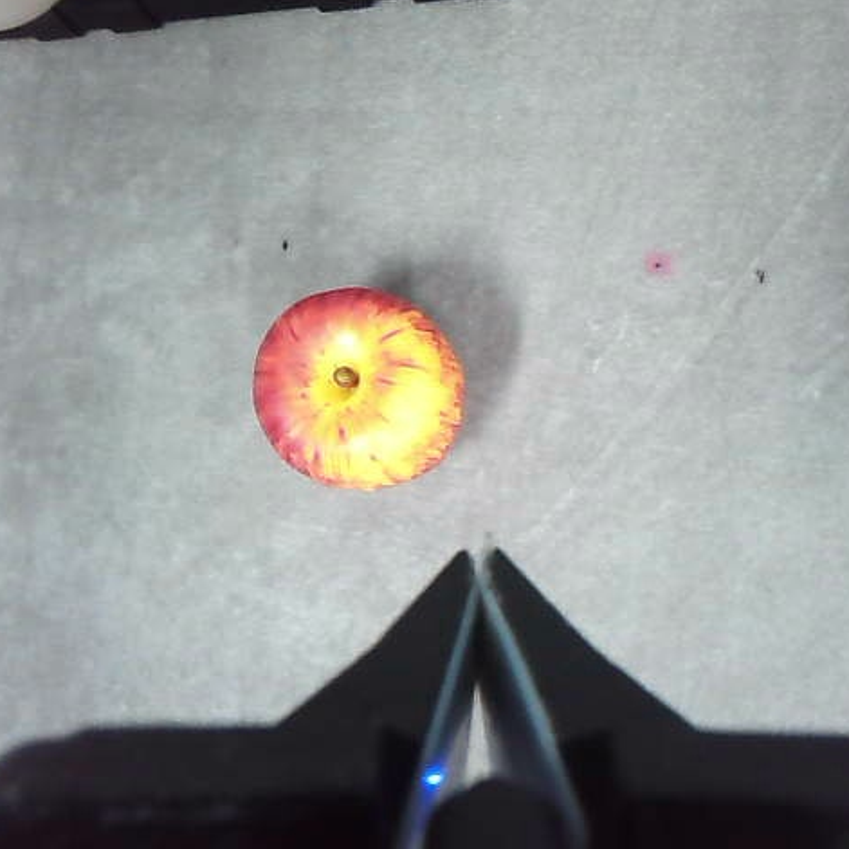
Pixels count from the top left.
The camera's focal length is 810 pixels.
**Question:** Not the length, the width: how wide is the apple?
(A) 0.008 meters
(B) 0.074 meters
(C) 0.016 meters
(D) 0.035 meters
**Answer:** B

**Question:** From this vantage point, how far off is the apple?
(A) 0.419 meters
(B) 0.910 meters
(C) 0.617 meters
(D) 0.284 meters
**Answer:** D

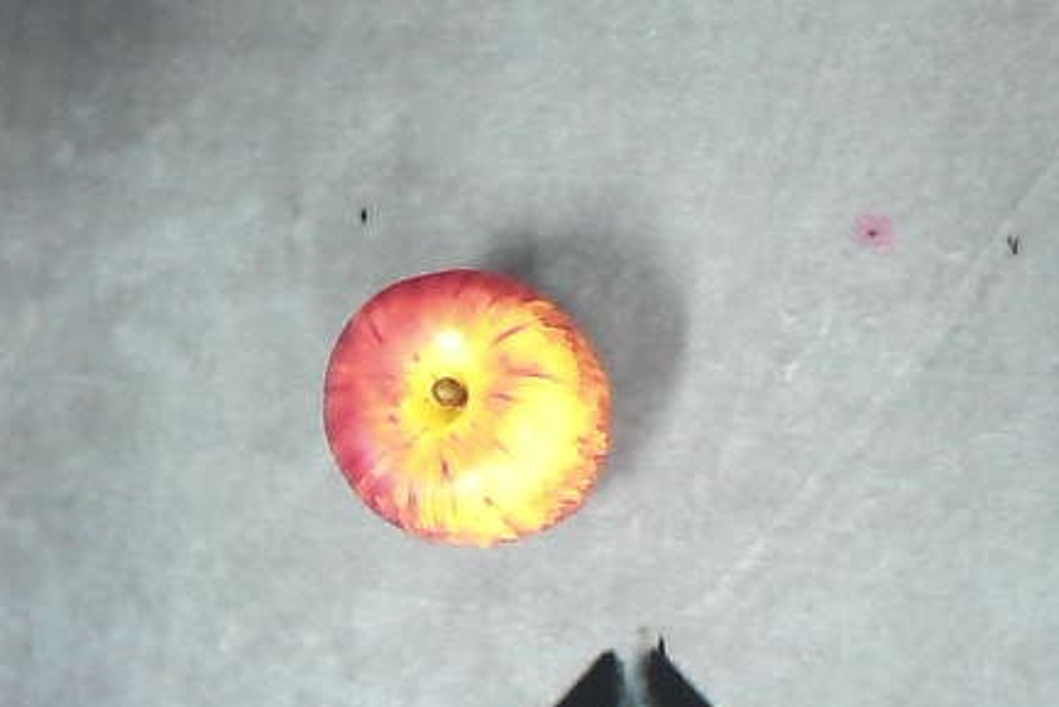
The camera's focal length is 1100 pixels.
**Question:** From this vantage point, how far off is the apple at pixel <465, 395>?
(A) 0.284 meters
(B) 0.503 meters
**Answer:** A

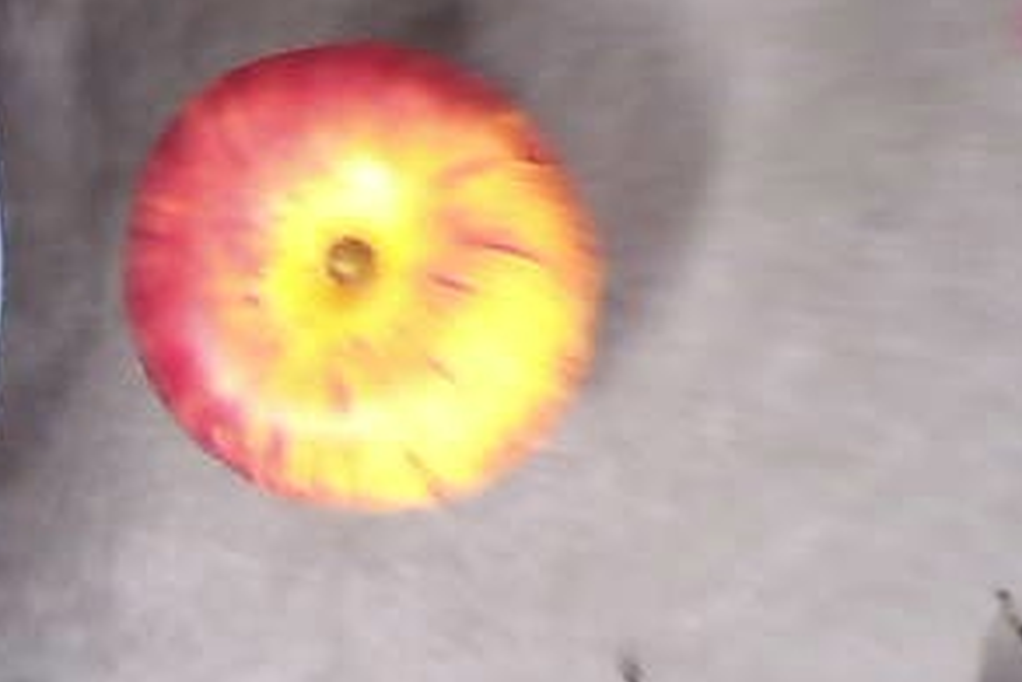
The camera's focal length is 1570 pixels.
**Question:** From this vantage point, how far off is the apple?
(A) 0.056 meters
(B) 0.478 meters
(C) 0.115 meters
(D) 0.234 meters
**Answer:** D

